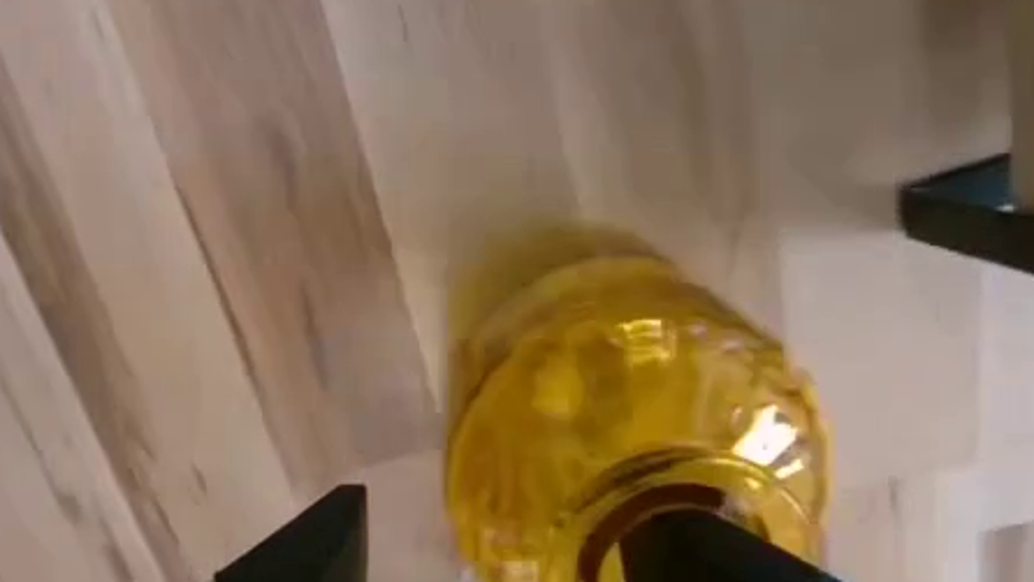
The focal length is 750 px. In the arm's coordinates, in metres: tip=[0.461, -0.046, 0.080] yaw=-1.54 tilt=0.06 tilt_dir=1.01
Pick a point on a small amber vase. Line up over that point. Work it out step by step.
Small amber vase: pixel (631, 490)
Spot straight below the gripper: (484, 353)
Error right in the picture ≈ 0.017 m
Error up in the picture ≈ 0.006 m (measured in the arm's xy plane; from this camera angle, the point appears below the landing spot)
Picture right, in the arm's axes = (cos(yaw), sin(yaw)) = (cos(-1.54), sin(-1.54)) = (0.031, -1.000)
Picture up, in the arm's axes = (-sin(yaw), cos(yaw)) = (1.000, 0.031)
Move = error right * picture right + error up * picture up = 0.017 * (0.031, -1.000) + 0.006 * (1.000, 0.031) = (0.007, -0.017) m
New position = tip + move = (0.461, -0.046) + (0.007, -0.017) = (0.468, -0.063) m
Distance to move = sqrt(0.007^2 + (-0.017)^2) = 0.018 m
Lined up before the move (within 0.02 m)? 0.018 < 0.02, so yes
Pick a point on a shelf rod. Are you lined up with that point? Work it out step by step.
Shelf rod: pixel (1028, 219)
Spot straight below the gripper: (484, 353)
Error right in the picture ≈ 0.096 m
Error up in the picture ≈ 0.038 m
Picture right, in the arm's axes = (cos(yaw), sin(yaw)) = (cos(-1.54), sin(-1.54)) = (0.031, -1.000)
Picture up, in the arm's axes = (-sin(yaw), cos(yaw)) = (1.000, 0.031)
Move = error right * picture right + error up * picture up = 0.096 * (0.031, -1.000) + 0.038 * (1.000, 0.031) = (0.041, -0.095) m
New position = tip + move = (0.461, -0.046) + (0.041, -0.095) = (0.502, -0.141) m
Distance to move = sqrt(0.041^2 + (-0.095)^2) = 0.103 m
Lined up (within 0.02 m)? 0.103 >= 0.02, so no
